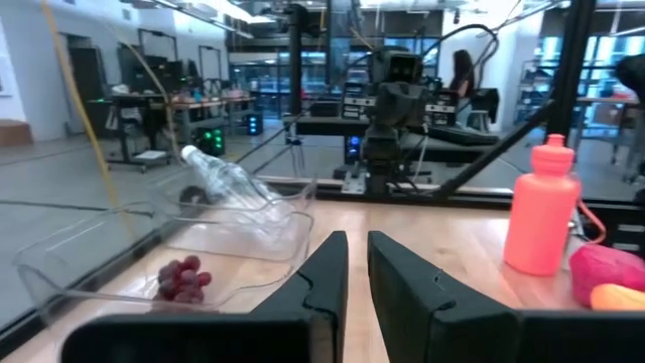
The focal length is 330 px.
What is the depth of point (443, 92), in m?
0.52
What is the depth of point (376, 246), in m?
0.09
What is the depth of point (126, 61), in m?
4.31
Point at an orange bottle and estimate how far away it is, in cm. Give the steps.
Pixel: (547, 190)
Opposite edges: (524, 272), (562, 136)
Size in pixels = √((562 − 524)² + (272 − 136)²) = 141 px
Actual size ≈ 20.0 cm
Depth = focal length × actual size ÷ size in pixels = 330 × 20.0 ÷ 141 = 46.8 cm
